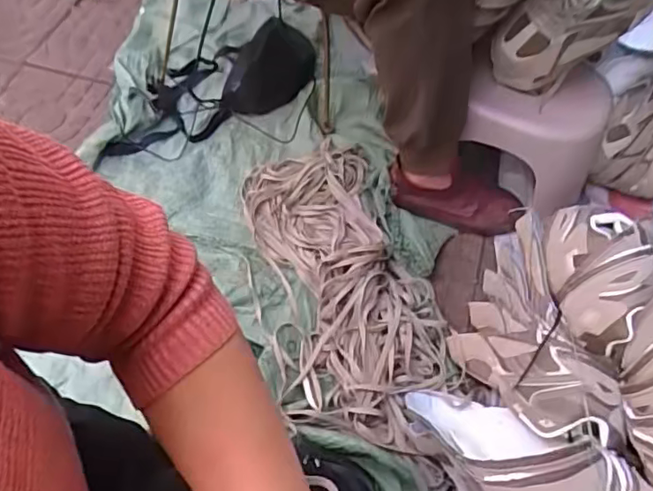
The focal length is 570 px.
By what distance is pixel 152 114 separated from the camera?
3.369ft

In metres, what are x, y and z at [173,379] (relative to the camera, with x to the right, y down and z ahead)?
(-0.080, 0.070, 0.298)

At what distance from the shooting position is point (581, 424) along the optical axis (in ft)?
2.133

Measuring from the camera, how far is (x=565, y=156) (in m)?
0.877

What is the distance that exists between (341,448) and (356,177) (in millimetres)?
434

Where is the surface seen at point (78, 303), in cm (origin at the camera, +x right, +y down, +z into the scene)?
(-11.2, 2.6, 25.6)

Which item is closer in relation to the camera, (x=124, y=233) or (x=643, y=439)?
(x=124, y=233)

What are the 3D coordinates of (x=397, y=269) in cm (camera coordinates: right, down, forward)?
(11.2, 3.8, 89.3)

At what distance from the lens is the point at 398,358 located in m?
0.798

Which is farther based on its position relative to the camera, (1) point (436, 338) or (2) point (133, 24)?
(2) point (133, 24)

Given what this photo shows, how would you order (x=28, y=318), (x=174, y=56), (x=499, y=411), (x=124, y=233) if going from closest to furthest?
(x=28, y=318) → (x=124, y=233) → (x=499, y=411) → (x=174, y=56)

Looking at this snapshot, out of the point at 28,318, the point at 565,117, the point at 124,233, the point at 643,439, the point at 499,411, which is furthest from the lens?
the point at 565,117

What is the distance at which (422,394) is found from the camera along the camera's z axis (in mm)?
778

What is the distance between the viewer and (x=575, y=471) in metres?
0.574

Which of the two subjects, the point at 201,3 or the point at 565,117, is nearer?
the point at 565,117

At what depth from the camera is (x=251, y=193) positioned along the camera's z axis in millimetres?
962

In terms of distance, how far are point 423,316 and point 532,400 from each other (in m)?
0.194

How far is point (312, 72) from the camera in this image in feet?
3.548

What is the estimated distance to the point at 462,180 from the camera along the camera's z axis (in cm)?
95.8

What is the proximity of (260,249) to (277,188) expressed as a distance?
4.44 inches

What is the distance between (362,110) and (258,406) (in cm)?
88.9

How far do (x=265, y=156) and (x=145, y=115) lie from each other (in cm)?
23.2

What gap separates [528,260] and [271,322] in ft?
1.260
